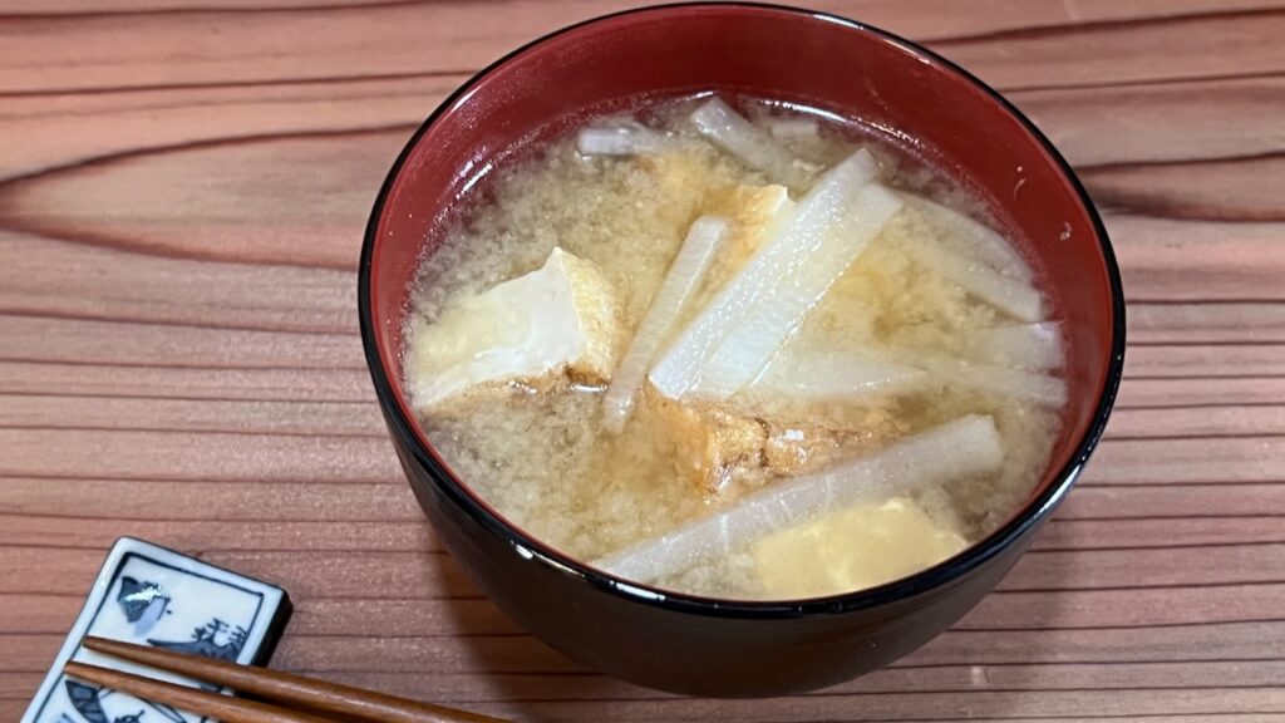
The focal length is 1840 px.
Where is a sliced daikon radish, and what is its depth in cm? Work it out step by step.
Position in the image: (816, 497)
Endpoints: (604, 570), (998, 434)
Size in the image = sqrt((998 - 604)**2 + (570 - 434)**2) = 417 px
True size ~ 6.5 cm
Distance from the camera = focal length * true size / size in the image = 1840 * 6.5 / 417 = 28.7 cm
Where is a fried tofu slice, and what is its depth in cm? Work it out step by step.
Position in the image: (521, 333)
Endpoints: (410, 372), (616, 303)
Size in the image = sqrt((616 - 410)**2 + (372 - 303)**2) = 217 px
True size ~ 3.6 cm
Distance from the camera = focal length * true size / size in the image = 1840 * 3.6 / 217 = 30.5 cm
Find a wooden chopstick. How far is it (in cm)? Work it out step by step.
Position in the image: (291, 687)
Endpoints: (84, 644), (503, 722)
Size in the image = sqrt((503 - 84)**2 + (722 - 644)**2) = 426 px
True size ~ 6.8 cm
Distance from the camera = focal length * true size / size in the image = 1840 * 6.8 / 426 = 29.4 cm
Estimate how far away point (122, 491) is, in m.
0.332
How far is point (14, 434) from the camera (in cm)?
33.8
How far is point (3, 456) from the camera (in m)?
0.335
